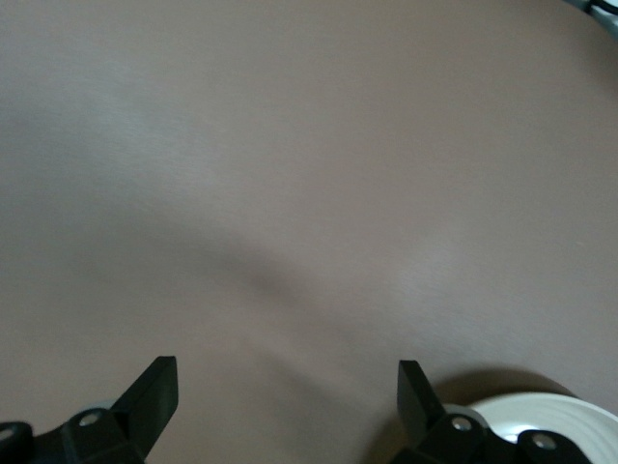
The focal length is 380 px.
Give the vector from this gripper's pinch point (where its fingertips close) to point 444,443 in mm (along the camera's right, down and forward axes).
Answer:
(45, -8, -67)

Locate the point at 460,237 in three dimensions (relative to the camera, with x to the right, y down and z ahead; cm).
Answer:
(10.0, 0.1, 25.2)

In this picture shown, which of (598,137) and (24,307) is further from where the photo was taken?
(598,137)

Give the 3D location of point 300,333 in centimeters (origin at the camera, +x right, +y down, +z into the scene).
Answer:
(-0.7, 6.4, 24.6)

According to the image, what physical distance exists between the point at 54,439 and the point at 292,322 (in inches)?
5.99

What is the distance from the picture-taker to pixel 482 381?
0.254m

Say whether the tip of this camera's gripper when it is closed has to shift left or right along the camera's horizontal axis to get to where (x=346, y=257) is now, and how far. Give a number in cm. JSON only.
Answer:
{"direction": "right", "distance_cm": 3.3}

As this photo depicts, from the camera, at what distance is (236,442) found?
9.61 inches

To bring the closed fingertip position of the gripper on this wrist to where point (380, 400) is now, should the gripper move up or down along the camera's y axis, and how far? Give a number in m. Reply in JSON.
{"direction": "down", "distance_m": 0.048}

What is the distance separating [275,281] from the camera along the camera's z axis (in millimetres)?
245

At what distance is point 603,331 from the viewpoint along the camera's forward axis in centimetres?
25.9

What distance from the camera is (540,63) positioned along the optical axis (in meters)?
0.255

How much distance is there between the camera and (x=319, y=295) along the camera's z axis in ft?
0.810

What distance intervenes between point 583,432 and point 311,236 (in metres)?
0.220

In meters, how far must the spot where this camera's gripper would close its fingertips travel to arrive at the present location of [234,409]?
0.103

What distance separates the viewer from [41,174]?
235 millimetres

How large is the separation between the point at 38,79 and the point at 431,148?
25.7 cm

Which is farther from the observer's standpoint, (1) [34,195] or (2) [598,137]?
(2) [598,137]

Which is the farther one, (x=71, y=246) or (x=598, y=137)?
(x=598, y=137)

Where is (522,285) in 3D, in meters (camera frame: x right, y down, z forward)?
(0.145, 0.034, 0.255)

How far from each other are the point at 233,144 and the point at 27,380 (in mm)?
199

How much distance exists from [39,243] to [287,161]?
0.544 ft

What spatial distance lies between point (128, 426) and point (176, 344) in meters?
0.131

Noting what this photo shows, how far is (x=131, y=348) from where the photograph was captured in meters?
0.239

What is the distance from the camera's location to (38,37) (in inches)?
9.23
